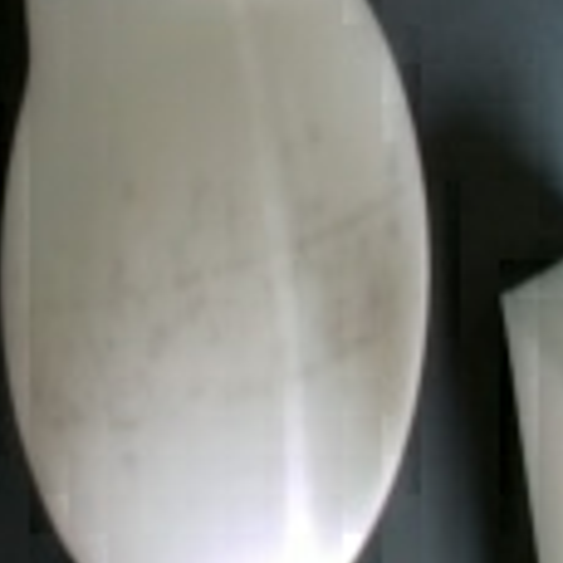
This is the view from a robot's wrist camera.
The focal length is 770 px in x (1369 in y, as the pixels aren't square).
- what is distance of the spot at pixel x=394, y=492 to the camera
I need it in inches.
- 6.1 in or so.
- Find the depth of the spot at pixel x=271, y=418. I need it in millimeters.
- About 85 mm.
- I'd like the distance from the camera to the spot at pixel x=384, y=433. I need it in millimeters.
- That's 95 mm.
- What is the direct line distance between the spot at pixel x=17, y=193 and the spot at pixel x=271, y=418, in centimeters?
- I'd say 3.6 cm.
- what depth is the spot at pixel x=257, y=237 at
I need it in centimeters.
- It's 8.3 cm away.
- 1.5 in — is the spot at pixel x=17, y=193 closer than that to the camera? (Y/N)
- N
